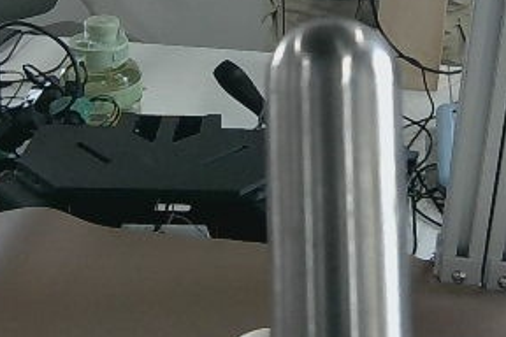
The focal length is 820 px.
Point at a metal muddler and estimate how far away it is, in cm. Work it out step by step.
Position in the image: (338, 160)
Opposite edges: (272, 259), (404, 254)
Size in the image = √((404 − 272)² + (259 − 254)²) = 132 px
Actual size ≈ 1.6 cm
Distance = focal length × actual size ÷ size in the image = 820 × 1.6 ÷ 132 = 9.9 cm
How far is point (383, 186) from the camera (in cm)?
10.2
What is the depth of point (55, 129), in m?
0.782
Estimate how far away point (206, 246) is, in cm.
63.9
